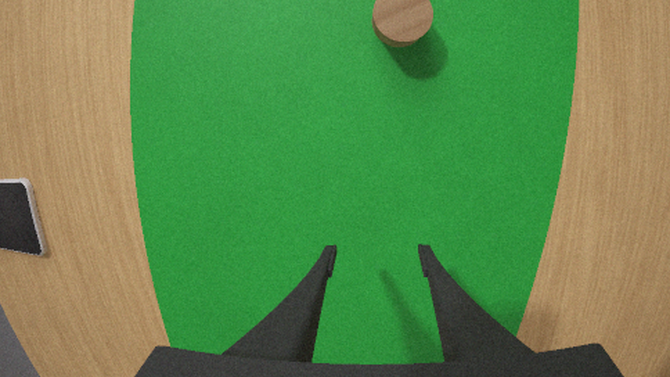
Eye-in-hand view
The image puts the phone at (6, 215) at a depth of 24 cm.
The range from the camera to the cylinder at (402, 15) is 16 cm.
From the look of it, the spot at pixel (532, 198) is 21 cm from the camera.
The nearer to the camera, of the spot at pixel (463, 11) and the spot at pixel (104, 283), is the spot at pixel (463, 11).
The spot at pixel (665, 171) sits 19 cm from the camera.
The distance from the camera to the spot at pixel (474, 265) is 22 cm.
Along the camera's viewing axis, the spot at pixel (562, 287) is 23 cm out.
